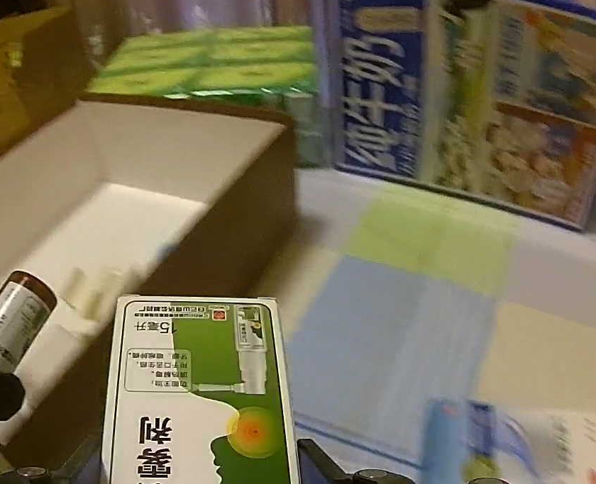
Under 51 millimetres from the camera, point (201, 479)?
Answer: no
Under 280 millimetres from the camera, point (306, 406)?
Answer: no
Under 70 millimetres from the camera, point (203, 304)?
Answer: no
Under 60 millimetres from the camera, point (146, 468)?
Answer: no
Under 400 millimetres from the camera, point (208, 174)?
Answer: no
